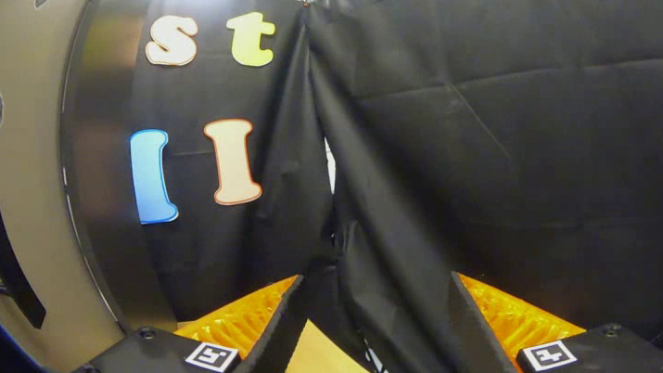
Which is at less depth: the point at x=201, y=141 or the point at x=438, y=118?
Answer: point at x=438, y=118
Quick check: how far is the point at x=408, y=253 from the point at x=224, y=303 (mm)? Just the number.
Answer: 619
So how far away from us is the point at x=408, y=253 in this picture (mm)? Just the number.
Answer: 752
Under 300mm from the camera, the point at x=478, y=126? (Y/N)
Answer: N.
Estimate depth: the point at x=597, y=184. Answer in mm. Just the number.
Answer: 387
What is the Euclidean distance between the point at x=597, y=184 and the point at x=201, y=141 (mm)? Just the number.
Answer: 1032
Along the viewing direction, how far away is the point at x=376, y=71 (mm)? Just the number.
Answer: 779
